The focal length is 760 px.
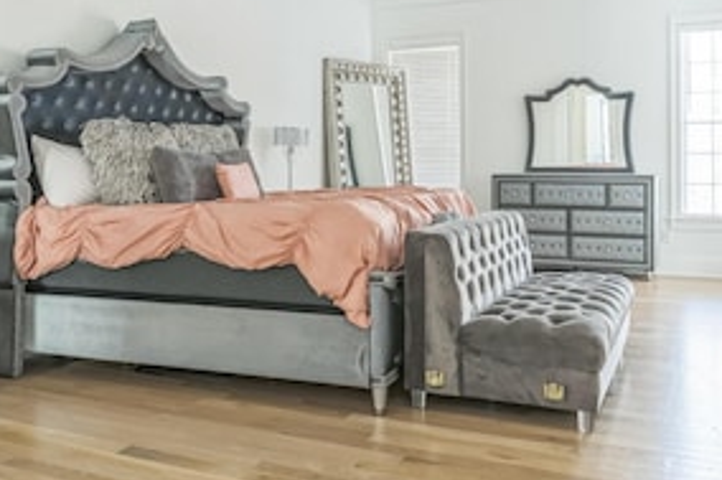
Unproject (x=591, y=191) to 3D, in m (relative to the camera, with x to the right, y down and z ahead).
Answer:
(2.04, -0.44, 6.57)

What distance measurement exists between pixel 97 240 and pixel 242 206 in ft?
2.53

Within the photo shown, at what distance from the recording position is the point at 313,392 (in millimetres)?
3593

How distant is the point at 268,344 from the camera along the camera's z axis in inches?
135

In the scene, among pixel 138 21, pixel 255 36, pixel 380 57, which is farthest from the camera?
pixel 380 57

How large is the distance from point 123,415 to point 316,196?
1.68 m

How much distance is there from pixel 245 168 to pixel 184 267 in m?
1.36

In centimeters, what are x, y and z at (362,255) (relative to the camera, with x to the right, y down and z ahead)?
(1, 5, 316)

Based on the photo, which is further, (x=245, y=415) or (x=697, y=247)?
(x=697, y=247)

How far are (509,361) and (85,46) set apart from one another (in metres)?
3.14

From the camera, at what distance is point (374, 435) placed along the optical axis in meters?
2.99

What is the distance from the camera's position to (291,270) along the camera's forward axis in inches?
131

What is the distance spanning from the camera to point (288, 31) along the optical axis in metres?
6.51

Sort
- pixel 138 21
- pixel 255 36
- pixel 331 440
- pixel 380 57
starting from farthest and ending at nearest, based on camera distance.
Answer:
pixel 380 57, pixel 255 36, pixel 138 21, pixel 331 440

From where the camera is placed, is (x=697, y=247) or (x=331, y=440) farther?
(x=697, y=247)

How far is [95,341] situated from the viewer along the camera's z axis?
3.82 metres

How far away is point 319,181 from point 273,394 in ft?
12.0

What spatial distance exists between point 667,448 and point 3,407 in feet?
9.03

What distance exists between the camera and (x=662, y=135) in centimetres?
674

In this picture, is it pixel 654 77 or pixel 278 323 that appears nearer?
pixel 278 323

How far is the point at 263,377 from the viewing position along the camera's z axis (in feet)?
12.0

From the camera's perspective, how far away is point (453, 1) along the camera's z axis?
294 inches

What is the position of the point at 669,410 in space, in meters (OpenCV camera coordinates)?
(1.29, 0.70, 3.17)
